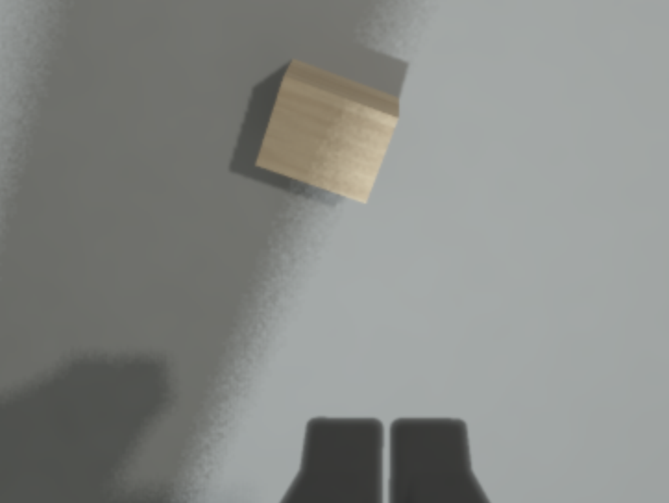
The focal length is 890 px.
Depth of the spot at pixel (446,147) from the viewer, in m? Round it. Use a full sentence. The scene depth at the spot at pixel (446,147) is 0.22 meters.
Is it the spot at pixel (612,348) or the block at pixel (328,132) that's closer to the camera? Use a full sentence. The nearer to the camera, of the spot at pixel (612,348) and the block at pixel (328,132), is the block at pixel (328,132).
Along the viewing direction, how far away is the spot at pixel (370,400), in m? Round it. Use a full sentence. The spot at pixel (370,400) has a depth from the camera of 0.25 meters.
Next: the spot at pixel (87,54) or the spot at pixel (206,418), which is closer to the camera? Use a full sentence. Of the spot at pixel (87,54) and the spot at pixel (206,418), the one in front from the camera's view is the spot at pixel (87,54).
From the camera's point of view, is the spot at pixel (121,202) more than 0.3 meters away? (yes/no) No.
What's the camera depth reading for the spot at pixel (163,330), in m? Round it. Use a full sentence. In this image, the depth of the spot at pixel (163,330) is roughly 0.25 meters.
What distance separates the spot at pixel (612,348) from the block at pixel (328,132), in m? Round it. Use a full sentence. The distance from the spot at pixel (612,348) to the block at pixel (328,132) is 0.10 meters.
